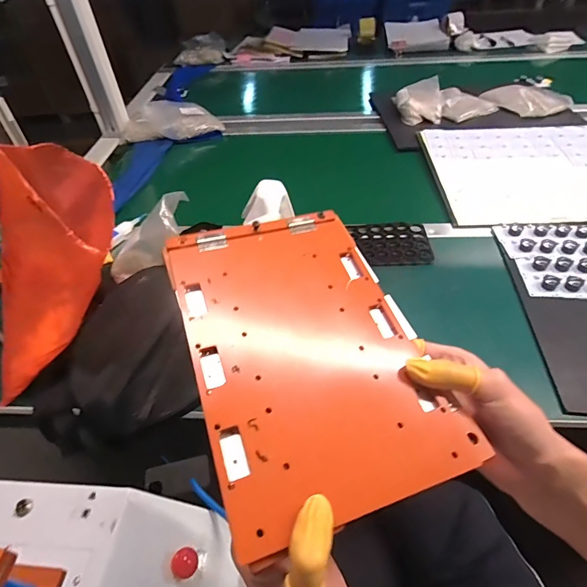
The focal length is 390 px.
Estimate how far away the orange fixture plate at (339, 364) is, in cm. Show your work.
Edges: (228, 228), (353, 521)
True size ≈ 24.2 cm
Size in the image = √((353 - 228)² + (521 - 228)²) = 319 px
Depth = focal length × true size / size in the image = 390 × 24.2 / 319 = 29.6 cm
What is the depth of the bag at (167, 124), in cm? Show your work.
Edges: (123, 130), (224, 127)
True size ≈ 27.7 cm
Size in the image = √((224 - 123)² + (130 - 127)²) = 101 px
Depth = focal length × true size / size in the image = 390 × 27.7 / 101 = 107.0 cm
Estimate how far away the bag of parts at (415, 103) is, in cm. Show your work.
Edges: (392, 101), (443, 101)
True size ≈ 13.4 cm
Size in the image = 443 - 392 = 51 px
Depth = focal length × true size / size in the image = 390 × 13.4 / 51 = 102.5 cm
